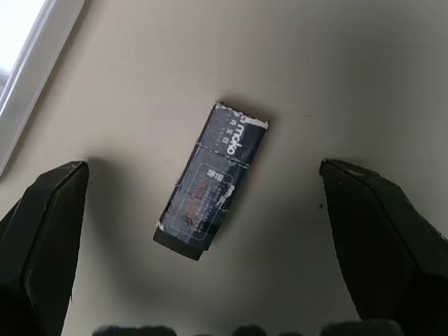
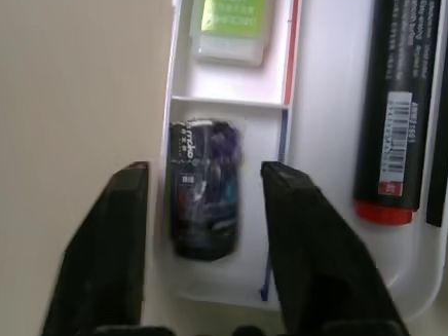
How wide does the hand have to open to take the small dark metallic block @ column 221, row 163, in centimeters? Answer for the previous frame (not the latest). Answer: Roughly 1.6 cm.
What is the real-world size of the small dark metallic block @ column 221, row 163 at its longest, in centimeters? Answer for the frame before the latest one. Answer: 4.3 cm.
